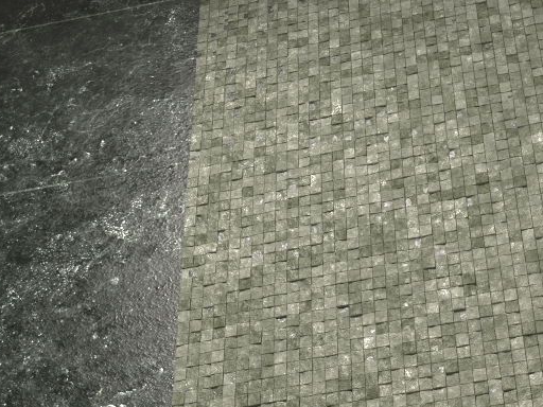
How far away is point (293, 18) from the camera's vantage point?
1859mm

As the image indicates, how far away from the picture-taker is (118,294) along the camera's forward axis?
5.38 ft

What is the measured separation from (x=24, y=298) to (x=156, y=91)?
1.50ft

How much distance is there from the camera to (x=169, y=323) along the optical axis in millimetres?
1573

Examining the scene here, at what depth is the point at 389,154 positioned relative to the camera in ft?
5.26

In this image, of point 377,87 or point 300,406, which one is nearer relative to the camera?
point 300,406

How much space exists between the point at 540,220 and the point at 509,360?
0.24 meters

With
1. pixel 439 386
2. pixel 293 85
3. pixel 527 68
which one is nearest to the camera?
pixel 439 386

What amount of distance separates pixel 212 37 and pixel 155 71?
0.13 m

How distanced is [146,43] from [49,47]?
0.71 ft

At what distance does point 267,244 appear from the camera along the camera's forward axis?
1590mm

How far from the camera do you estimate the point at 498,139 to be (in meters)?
1.54

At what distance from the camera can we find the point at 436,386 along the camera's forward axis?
1338 mm

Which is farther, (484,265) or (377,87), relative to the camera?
(377,87)

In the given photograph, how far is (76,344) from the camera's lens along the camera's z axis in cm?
161

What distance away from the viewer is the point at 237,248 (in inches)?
63.2

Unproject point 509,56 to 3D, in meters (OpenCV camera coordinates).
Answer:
(0.42, -0.27, 1.63)

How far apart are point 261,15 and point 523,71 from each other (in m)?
0.56

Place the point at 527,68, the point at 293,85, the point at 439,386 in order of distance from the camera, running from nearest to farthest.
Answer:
the point at 439,386 → the point at 527,68 → the point at 293,85

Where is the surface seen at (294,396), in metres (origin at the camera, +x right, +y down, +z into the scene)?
(0.03, 0.29, 1.42)

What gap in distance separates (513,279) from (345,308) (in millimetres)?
271

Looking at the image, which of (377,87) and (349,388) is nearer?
(349,388)

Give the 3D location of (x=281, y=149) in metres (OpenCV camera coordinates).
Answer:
(0.02, -0.09, 1.69)
